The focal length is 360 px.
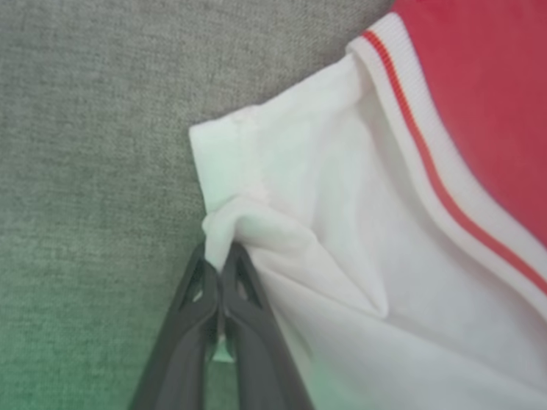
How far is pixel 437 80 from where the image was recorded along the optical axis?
10.7 centimetres

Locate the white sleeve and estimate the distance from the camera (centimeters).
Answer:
(344,291), 9.7 centimeters

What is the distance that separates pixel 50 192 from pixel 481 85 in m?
0.125

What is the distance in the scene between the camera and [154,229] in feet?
0.287

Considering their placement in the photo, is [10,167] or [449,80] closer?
[10,167]

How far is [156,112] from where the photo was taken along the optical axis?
0.291ft

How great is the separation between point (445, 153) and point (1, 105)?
0.394ft

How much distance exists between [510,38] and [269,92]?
82 mm

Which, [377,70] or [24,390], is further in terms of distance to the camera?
[377,70]

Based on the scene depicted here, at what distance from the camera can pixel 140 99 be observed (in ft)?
0.288

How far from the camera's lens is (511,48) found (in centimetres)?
11.9

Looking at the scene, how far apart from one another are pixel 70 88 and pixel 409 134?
0.092 m

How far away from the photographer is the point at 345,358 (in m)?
0.099

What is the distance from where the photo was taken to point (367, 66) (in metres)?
0.100

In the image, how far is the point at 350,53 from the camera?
0.334 feet

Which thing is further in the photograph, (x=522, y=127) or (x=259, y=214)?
(x=522, y=127)

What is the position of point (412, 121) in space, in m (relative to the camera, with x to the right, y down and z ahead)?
(0.038, -0.023, 0.104)

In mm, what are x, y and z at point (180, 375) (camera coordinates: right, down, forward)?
(-16, 29, 59)
